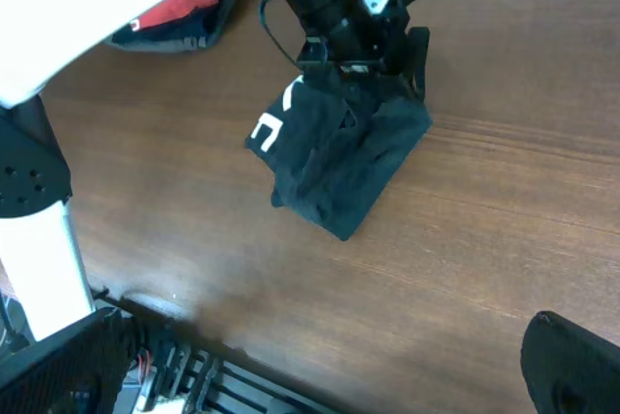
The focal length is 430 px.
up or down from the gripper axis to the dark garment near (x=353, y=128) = down
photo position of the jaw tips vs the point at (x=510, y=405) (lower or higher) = higher
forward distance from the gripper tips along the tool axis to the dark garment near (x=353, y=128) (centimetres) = 41.8
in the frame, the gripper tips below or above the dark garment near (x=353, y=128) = below
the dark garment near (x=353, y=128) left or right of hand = right
